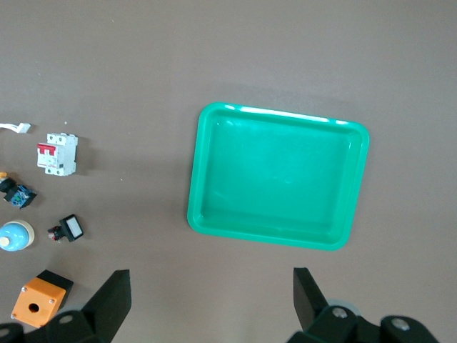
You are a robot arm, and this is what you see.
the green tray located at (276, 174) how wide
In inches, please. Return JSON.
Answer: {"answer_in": 13.0}
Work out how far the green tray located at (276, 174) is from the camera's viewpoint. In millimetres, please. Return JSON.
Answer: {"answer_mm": 569}
